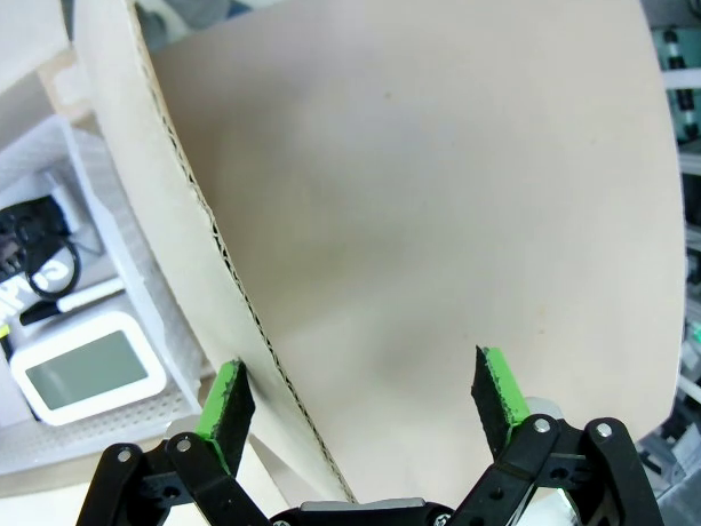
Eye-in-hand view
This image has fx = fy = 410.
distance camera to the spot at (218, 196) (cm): 29
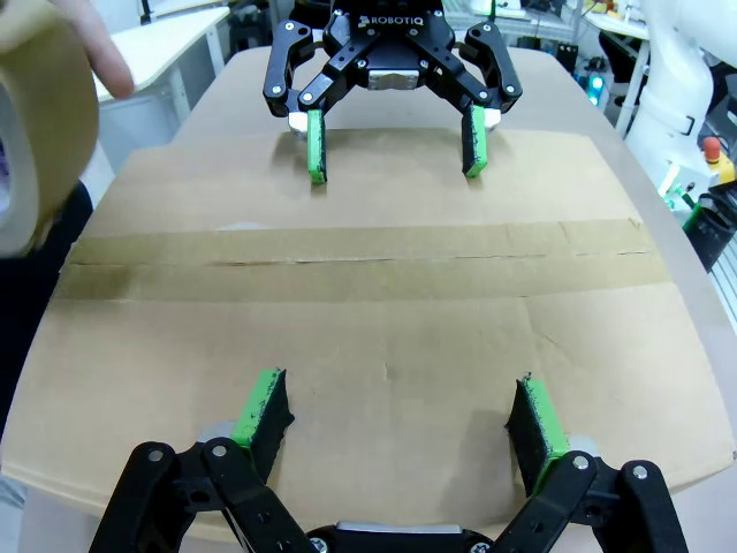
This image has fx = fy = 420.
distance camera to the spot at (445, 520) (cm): 12
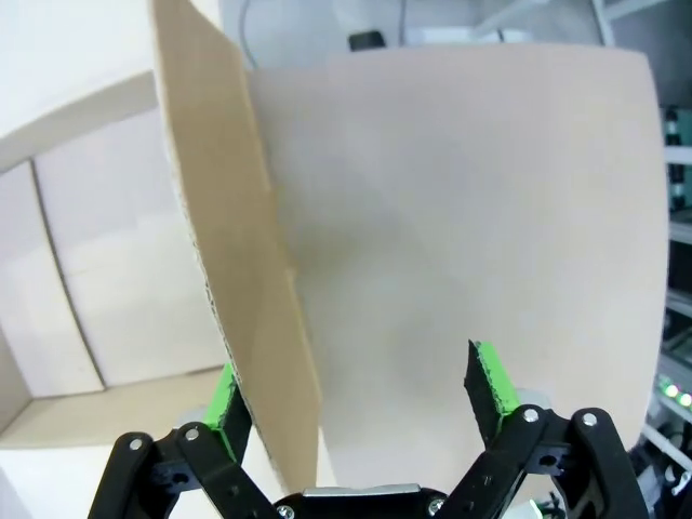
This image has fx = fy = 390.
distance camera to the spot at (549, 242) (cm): 37
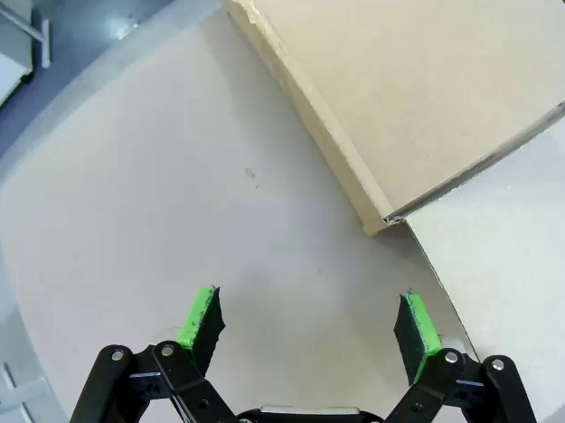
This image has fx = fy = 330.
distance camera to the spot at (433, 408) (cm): 7
